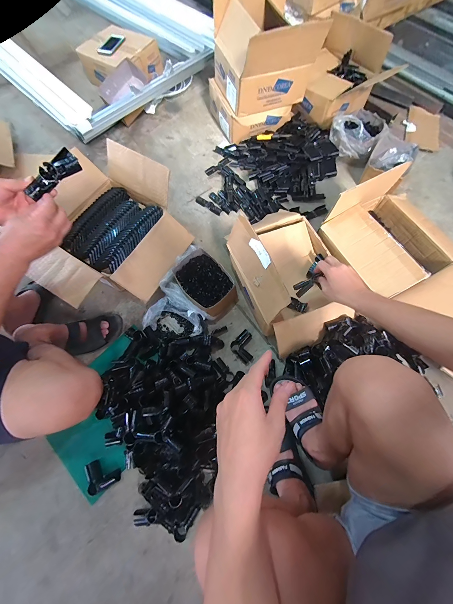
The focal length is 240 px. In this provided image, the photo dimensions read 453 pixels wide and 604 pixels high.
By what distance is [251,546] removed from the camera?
0.763ft

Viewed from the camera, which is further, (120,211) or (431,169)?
(431,169)

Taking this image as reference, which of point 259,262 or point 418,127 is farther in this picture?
point 418,127

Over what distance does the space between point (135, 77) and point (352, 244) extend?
122.9 centimetres

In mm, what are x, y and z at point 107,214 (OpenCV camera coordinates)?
(-439, -322, 892)

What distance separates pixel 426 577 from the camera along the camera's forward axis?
26.5 cm

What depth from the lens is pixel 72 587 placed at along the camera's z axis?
59.8cm

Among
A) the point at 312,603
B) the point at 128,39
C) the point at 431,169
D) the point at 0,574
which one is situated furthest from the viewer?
the point at 128,39

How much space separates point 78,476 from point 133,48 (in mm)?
1838

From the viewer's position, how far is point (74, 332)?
0.77 metres

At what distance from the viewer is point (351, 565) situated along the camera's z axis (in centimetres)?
34.7

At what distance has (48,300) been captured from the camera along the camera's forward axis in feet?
2.76

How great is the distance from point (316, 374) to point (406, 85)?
4.720 feet

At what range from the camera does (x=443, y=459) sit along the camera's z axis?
0.33 meters

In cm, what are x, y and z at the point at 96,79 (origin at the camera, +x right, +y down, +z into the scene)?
(-67.5, -115.1, 125.6)

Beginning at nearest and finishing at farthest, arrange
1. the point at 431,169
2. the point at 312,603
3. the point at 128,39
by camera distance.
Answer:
the point at 312,603 < the point at 431,169 < the point at 128,39

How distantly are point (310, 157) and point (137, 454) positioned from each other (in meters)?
1.21

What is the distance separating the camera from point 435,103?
112.0cm

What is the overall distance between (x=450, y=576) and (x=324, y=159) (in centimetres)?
115.8

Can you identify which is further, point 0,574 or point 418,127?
point 418,127

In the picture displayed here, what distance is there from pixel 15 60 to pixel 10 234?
1224mm

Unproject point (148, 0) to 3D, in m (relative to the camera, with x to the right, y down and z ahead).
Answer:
(-0.399, -1.549, 1.247)

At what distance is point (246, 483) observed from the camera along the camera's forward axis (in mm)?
253
